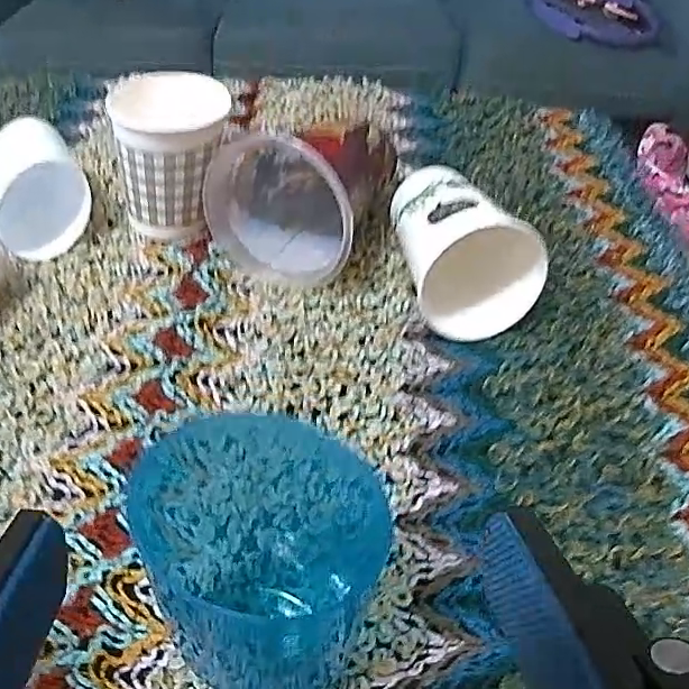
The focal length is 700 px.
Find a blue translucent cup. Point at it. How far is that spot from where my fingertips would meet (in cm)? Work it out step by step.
Where the fingertips would meet: pixel (283, 525), depth: about 12.9 cm
Blue translucent cup: pixel (257, 516), depth: about 18.1 cm
Ahead = object depth - fingertip depth = 18.1 - 12.9 = 5.2 cm
Right of the fingertips: about -0.7 cm
Down from the fingertips: about 1.2 cm
Total distance = sqrt(ahead^2 + right^2 + down^2) = sqrt(5.2^2 + (-0.7)^2 + 1.2^2) = 5.4 cm
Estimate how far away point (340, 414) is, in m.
0.321
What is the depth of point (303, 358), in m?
0.347
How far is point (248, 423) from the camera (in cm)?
19.2
